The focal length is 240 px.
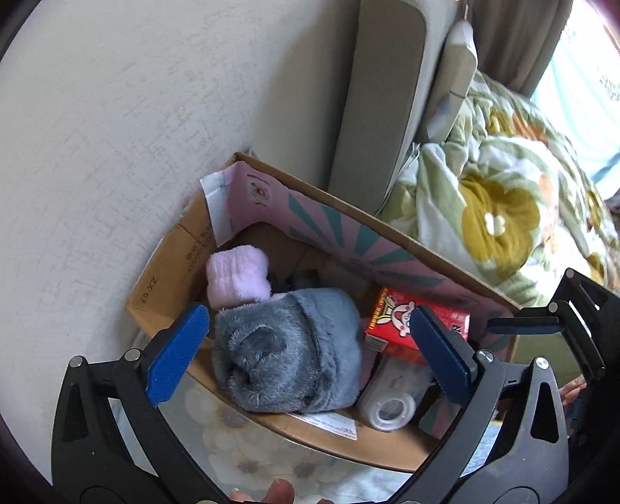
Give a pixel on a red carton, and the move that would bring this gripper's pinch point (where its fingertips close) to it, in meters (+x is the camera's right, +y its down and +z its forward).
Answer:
[391, 322], offset (0.066, 0.028, 0.045)

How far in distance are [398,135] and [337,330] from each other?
0.981 feet

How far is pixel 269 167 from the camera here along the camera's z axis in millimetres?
192

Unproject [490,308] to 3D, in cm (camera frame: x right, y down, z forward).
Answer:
(16.0, 5.6, 16.1)

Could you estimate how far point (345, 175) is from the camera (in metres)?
0.445

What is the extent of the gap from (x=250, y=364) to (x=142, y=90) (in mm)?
188

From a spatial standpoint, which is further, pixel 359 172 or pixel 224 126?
pixel 359 172

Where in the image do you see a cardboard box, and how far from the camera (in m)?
[167,279], 0.199 m

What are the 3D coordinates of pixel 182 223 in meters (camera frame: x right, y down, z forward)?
(-0.117, -0.019, 0.197)

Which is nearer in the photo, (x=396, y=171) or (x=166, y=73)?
(x=166, y=73)

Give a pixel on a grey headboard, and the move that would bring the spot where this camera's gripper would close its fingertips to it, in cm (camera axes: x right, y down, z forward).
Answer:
(380, 97), offset (10.2, -24.6, 15.6)

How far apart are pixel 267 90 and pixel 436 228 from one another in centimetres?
39.0

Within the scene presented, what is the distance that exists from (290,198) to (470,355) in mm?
181

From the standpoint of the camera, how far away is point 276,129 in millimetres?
270

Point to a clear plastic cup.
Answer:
(388, 399)

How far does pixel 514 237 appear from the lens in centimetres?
45.8

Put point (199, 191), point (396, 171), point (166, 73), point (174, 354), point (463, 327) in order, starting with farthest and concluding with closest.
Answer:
point (396, 171)
point (199, 191)
point (463, 327)
point (166, 73)
point (174, 354)

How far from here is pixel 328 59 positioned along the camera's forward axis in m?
0.266

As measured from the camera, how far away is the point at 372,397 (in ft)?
0.639

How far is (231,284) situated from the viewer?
0.200m

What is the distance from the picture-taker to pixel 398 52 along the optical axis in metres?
0.218

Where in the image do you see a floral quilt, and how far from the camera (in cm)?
(500, 202), 51.7 cm
